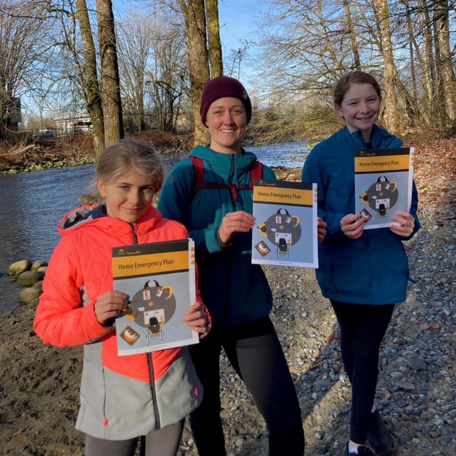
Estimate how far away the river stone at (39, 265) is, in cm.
825.0
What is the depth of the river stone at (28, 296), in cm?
668.4
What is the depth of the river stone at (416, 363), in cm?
343.9
